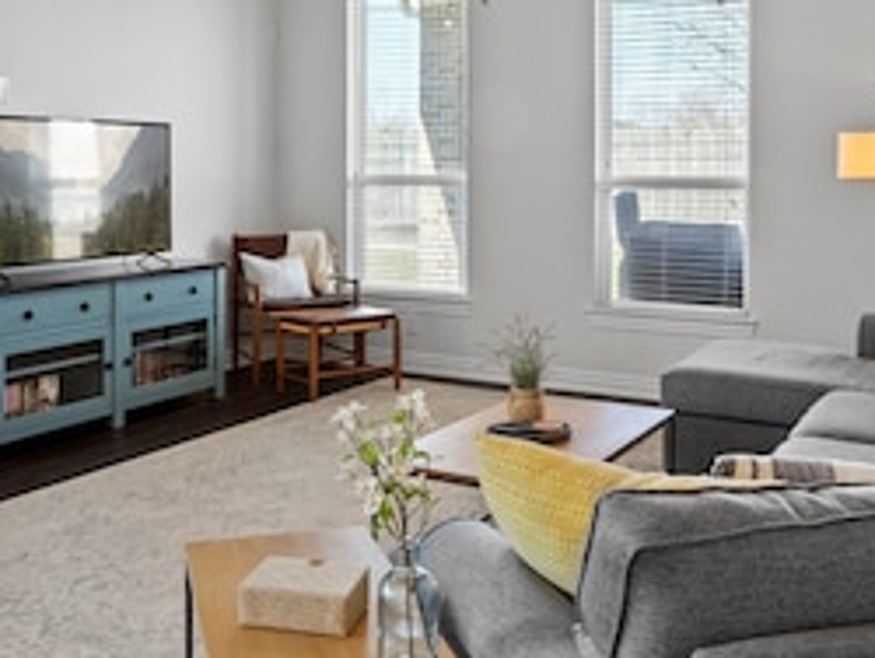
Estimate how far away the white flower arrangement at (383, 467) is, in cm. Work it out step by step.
Endpoints: (360, 399), (387, 548)
Physical size ≈ 23.2 cm
Size in pixels = √((387 − 360)² + (548 − 399)²) = 151 px
Focal length ≈ 1140 px
Distance from the camera = focal length × physical size / size in pixels = 1140 × 23.2 / 151 = 175.2 cm
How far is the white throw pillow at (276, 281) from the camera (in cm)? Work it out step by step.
Endpoints: (243, 277), (310, 278)
Physical size ≈ 36.7 cm
Size in pixels = √((310 − 243)² + (278 − 277)²) = 67 px
Distance from the camera = focal length × physical size / size in pixels = 1140 × 36.7 / 67 = 624.4 cm
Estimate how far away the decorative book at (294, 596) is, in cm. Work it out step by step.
Endpoints: (237, 591), (366, 600)
Physical size ≈ 20.6 cm
Size in pixels = √((366 − 237)² + (600 − 591)²) = 129 px
Distance from the camera = focal length × physical size / size in pixels = 1140 × 20.6 / 129 = 182.0 cm
